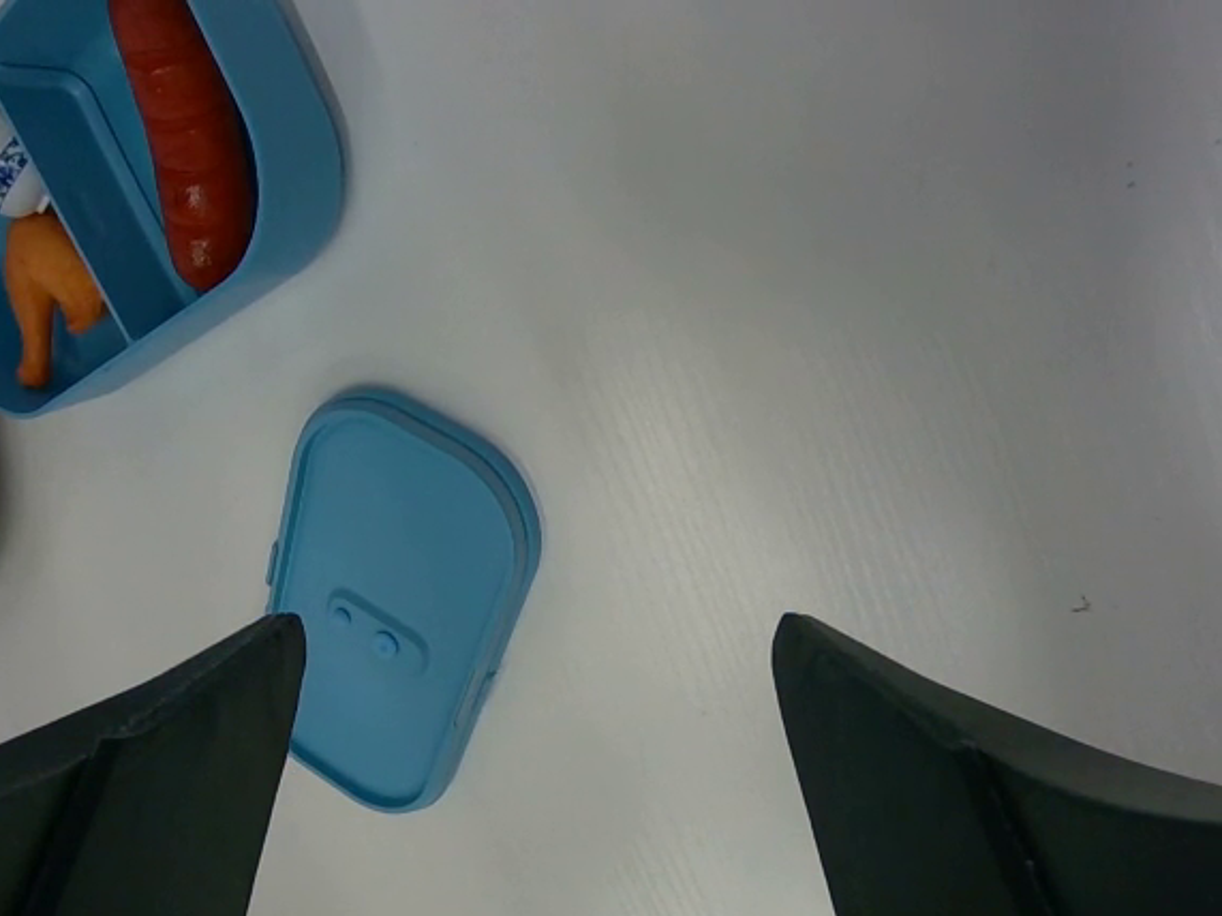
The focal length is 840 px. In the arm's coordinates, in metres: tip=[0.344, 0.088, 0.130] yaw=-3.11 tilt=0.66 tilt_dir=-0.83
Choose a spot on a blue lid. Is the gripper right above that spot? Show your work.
Blue lid: pixel (405, 551)
Where the gripper would land: (718, 452)
Gap right in the image ≈ -0.110 m
Gap up in the image ≈ -0.051 m
Image right, in the arm's axes = (cos(yaw), sin(yaw)) = (cos(-3.11), sin(-3.11)) = (-1.000, -0.032)
Image up, in the arm's axes = (-sin(yaw), cos(yaw)) = (0.032, -1.000)
Move = gap right * image right + gap up * image up = -0.110 * (-1.000, -0.032) + (-0.051) * (0.032, -1.000) = (0.108, 0.055) m
Target = tip + move = (0.344, 0.088) + (0.108, 0.055) = (0.452, 0.143) m
Distance to move = sqrt(0.108^2 + 0.055^2) = 0.121 m
Lined up (within 0.02 m)? 0.121 >= 0.02, so no
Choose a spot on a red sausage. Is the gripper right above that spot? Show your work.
Red sausage: pixel (187, 108)
Where the gripper would land: (718, 452)
Gap right in the image ≈ -0.159 m
Gap up in the image ≈ 0.096 m
Image right, in the arm's axes = (cos(yaw), sin(yaw)) = (cos(-3.11), sin(-3.11)) = (-1.000, -0.032)
Image up, in the arm's axes = (-sin(yaw), cos(yaw)) = (0.032, -1.000)
Move = gap right * image right + gap up * image up = -0.159 * (-1.000, -0.032) + 0.096 * (0.032, -1.000) = (0.162, -0.091) m
Target = tip + move = (0.344, 0.088) + (0.162, -0.091) = (0.506, -0.003) m
Distance to move = sqrt(0.162^2 + (-0.091)^2) = 0.186 m
Lined up (within 0.02 m)? 0.186 >= 0.02, so no
